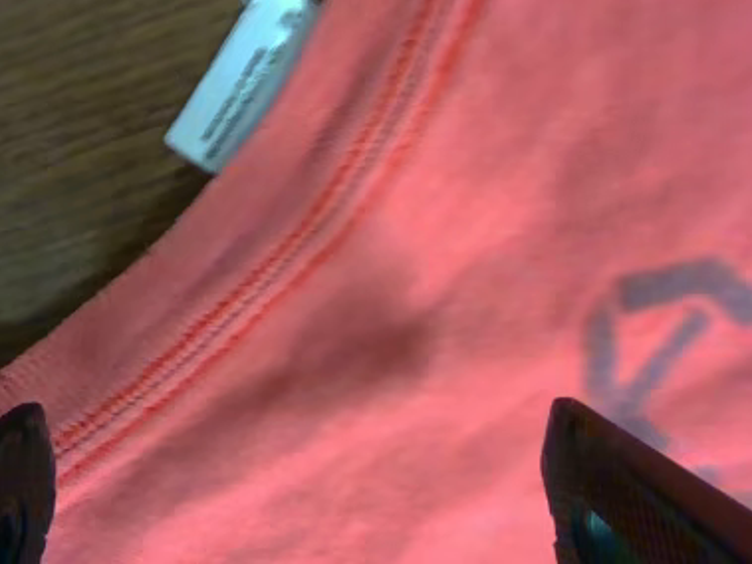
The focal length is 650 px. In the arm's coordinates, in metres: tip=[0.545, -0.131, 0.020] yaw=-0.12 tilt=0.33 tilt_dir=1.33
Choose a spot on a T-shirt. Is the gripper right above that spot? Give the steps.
T-shirt: at (572, 193)
Where the gripper would land: (293, 370)
Offset right in the picture ≈ 0.051 m
Offset up in the picture ≈ 0.034 m
Picture right, in the arm's axes = (cos(yaw), sin(yaw)) = (cos(-0.12), sin(-0.12)) = (0.993, -0.120)
Picture up, in the arm's axes = (-sin(yaw), cos(yaw)) = (0.120, 0.993)
Move = offset right · picture right + offset up · picture up = 0.051 · (0.993, -0.120) + 0.034 · (0.120, 0.993) = (0.055, 0.028) m
New position = tip + move = (0.545, -0.131) + (0.055, 0.028) = (0.600, -0.103) m
Length of the move = √(0.055² + 0.028²) = 0.062 m
Lined up (within 0.02 m)? 0.062 ≥ 0.02, so no
